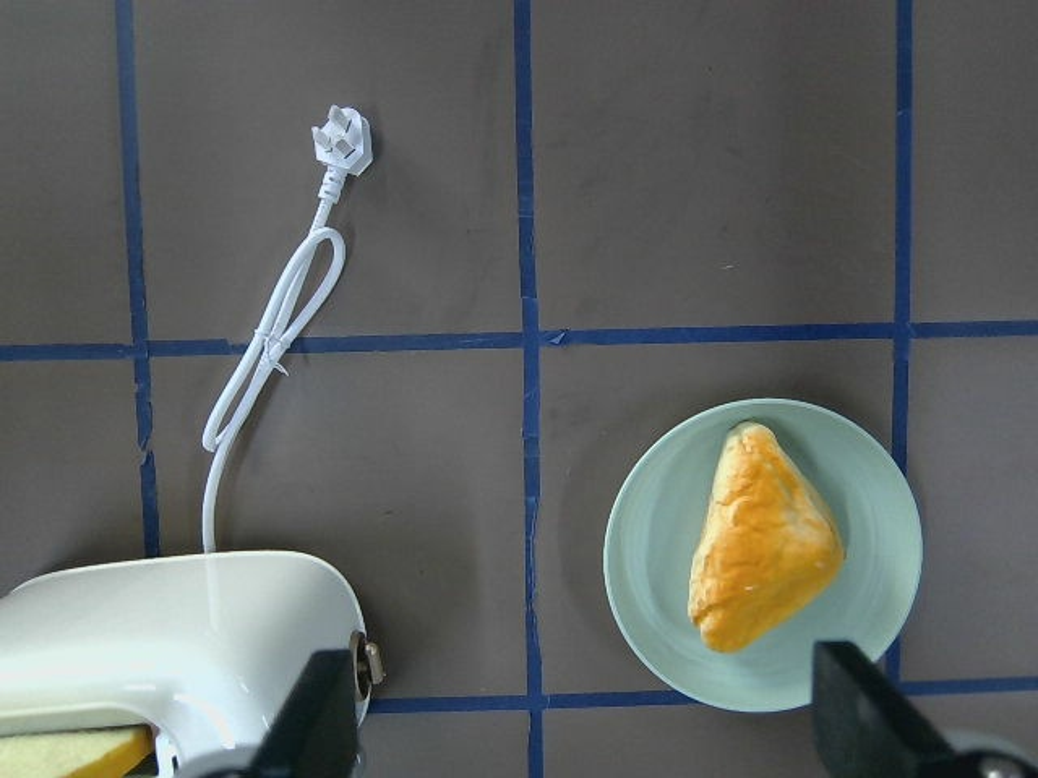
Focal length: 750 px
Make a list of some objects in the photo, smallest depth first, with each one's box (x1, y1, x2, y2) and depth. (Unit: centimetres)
- bread slice: [688, 421, 845, 652]; 43.8 cm
- light green plate: [603, 399, 923, 712]; 47.6 cm

